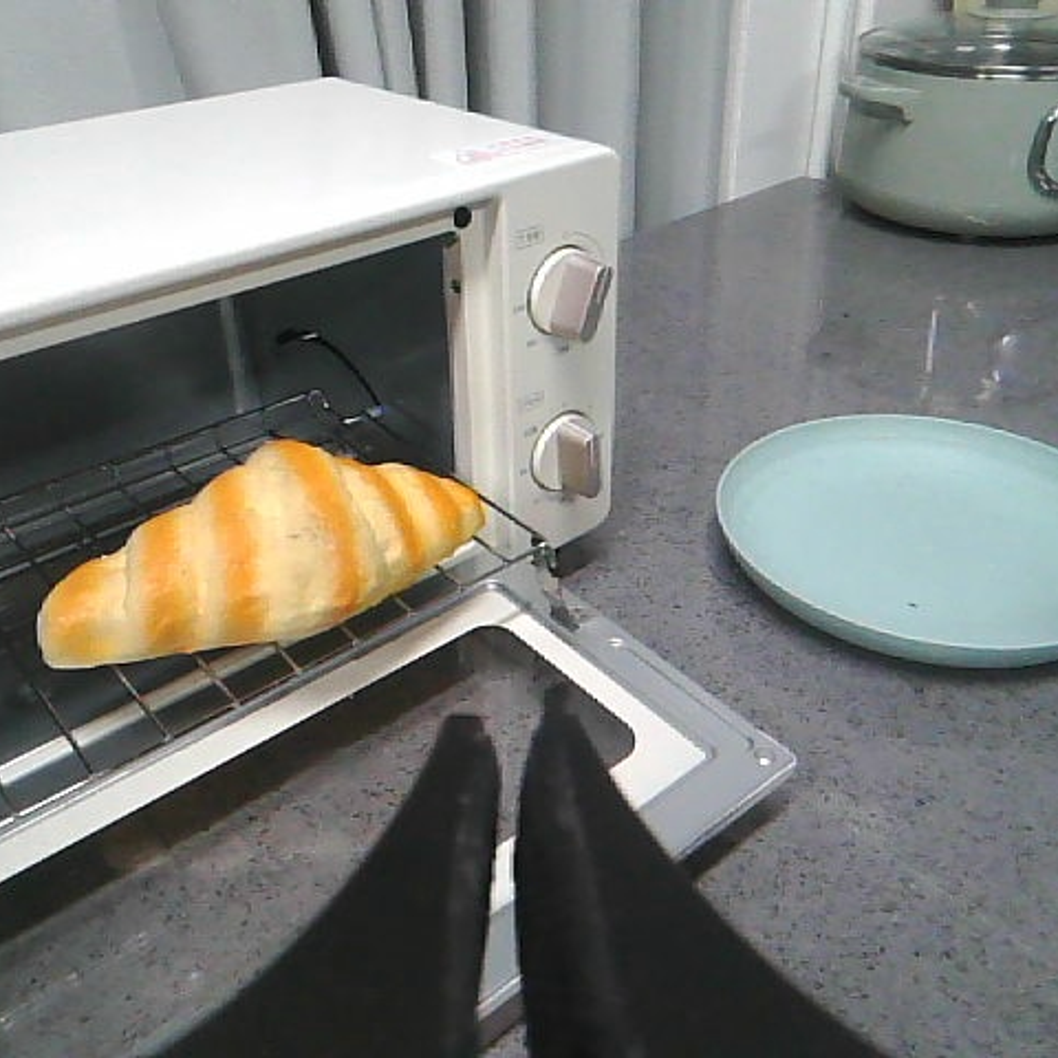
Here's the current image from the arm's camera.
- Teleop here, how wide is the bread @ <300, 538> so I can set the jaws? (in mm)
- 61 mm
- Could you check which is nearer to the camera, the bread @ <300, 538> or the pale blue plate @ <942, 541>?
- The bread
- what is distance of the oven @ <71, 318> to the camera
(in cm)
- 30.8 cm
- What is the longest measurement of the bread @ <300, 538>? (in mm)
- 137 mm
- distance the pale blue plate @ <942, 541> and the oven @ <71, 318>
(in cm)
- 40.7 cm
